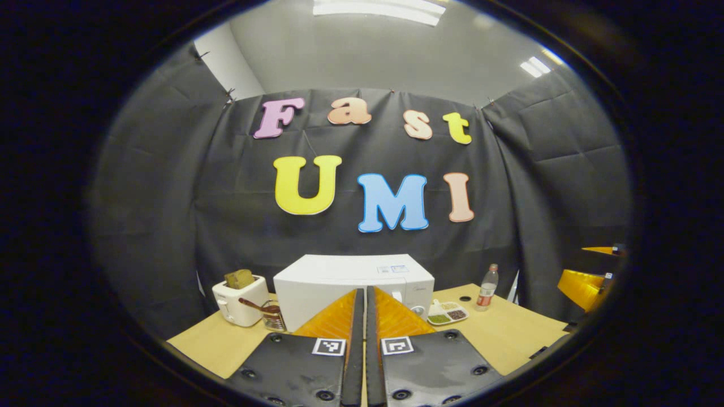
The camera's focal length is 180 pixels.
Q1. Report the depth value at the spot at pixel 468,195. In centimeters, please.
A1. 94.6 centimeters

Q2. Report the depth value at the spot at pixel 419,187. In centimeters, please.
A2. 92.0 centimeters

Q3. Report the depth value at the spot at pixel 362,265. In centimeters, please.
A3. 56.8 centimeters

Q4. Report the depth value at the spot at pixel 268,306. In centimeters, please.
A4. 50.5 centimeters

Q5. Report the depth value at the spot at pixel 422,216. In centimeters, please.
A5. 89.8 centimeters

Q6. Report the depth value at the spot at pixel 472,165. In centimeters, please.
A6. 98.5 centimeters

